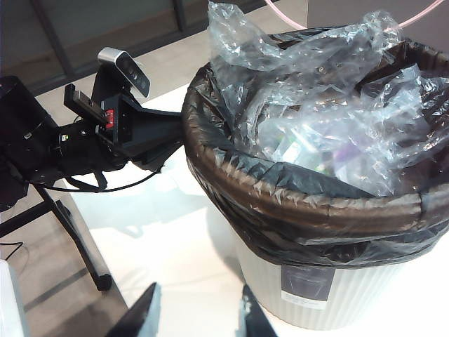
- fingertip approach distance the wrinkled black garbage bag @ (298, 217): 8.3 centimeters
- sideways alignment to the wrinkled black garbage bag: right: 4.8 centimeters
